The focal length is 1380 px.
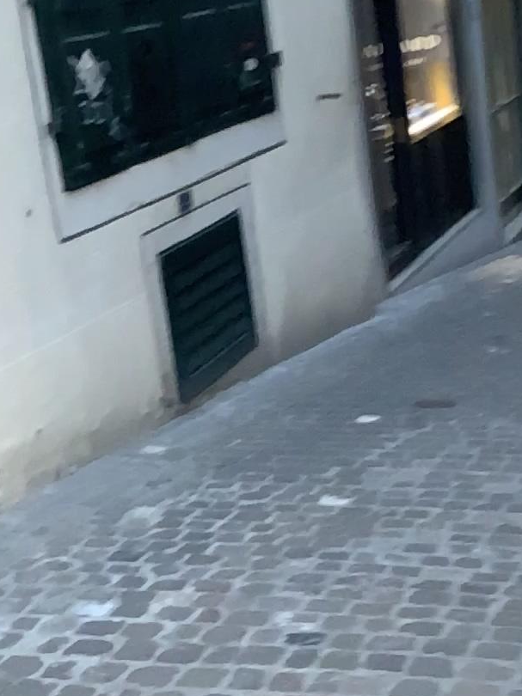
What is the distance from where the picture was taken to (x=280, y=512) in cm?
396

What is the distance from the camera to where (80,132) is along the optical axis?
4.70 metres

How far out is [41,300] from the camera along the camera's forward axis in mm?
4478

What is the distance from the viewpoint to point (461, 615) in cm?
313

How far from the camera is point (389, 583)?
11.0 feet

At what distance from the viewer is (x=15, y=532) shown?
3960 millimetres

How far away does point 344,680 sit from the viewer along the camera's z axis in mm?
2841

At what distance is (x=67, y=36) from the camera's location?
15.1 ft
